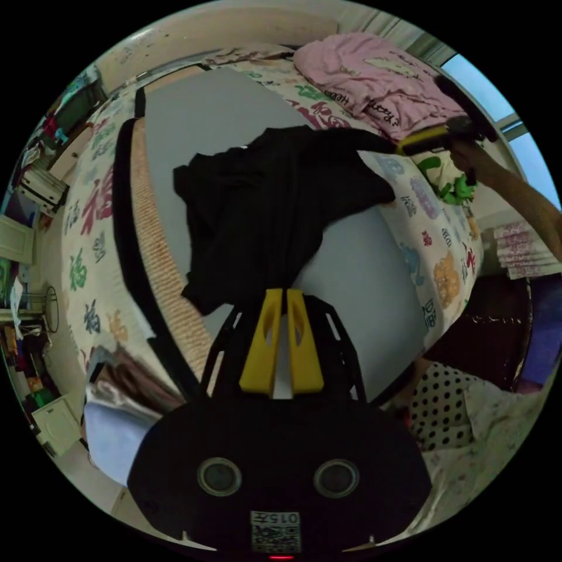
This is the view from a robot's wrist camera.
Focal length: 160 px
<question>What's the extra depth of the point at column 379, row 249 beyond the point at column 187, row 269? Round it.</question>
<answer>3 inches</answer>
<question>Report the depth value at the point at column 175, row 252. Round it.</question>
<answer>11 inches</answer>
<question>Is the point at column 400, row 218 farther from the camera than the point at column 348, row 254?</question>
<answer>Yep</answer>
<question>what's the real distance the point at column 348, row 254 to the point at column 400, row 218
Round it.</question>
<answer>10 inches</answer>
